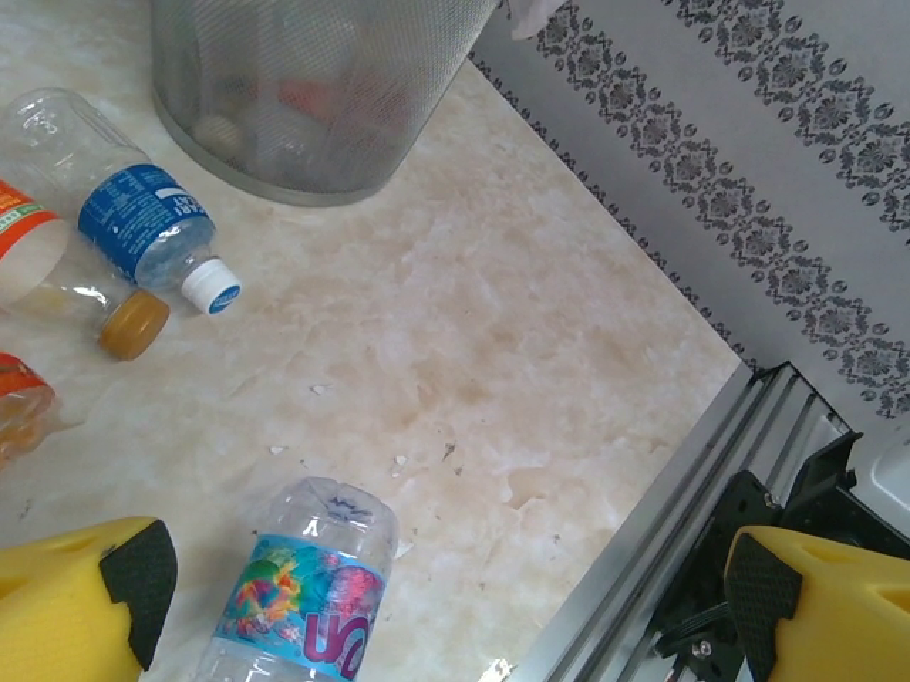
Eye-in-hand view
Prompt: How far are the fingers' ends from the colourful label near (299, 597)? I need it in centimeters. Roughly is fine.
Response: ~18 cm

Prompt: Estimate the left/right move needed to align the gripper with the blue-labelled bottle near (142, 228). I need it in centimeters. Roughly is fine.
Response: 18 cm left

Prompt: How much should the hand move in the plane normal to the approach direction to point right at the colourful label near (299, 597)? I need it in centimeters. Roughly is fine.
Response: 7 cm left, 13 cm down

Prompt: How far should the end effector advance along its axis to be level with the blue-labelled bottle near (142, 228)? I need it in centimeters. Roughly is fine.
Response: ~24 cm

